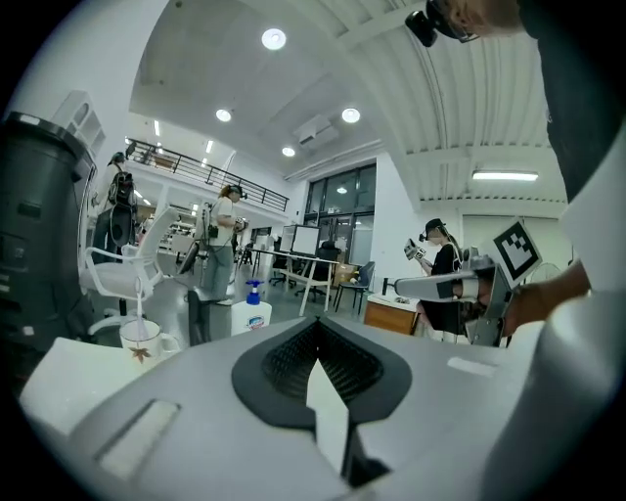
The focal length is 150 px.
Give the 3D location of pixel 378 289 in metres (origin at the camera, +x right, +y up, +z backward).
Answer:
(1.719, -1.115, -3.760)

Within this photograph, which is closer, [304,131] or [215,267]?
[215,267]

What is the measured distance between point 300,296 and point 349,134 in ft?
17.966

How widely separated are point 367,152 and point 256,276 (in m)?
5.339

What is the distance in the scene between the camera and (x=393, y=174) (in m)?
3.892

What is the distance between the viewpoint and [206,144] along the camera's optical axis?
424.3cm

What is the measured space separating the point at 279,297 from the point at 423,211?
12.950 feet

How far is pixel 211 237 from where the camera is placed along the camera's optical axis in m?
1.474

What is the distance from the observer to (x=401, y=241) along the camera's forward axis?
3.582m

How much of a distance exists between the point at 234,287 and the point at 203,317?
257.0 centimetres

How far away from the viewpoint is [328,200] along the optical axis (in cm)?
589.6

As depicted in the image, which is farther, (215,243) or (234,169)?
(234,169)

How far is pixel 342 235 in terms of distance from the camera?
5242 mm

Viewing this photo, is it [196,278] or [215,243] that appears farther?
[196,278]

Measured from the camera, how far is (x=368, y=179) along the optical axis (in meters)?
4.876

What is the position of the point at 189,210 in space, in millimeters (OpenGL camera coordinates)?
(-4516, 1346, -4320)

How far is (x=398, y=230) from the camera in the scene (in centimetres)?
366.7
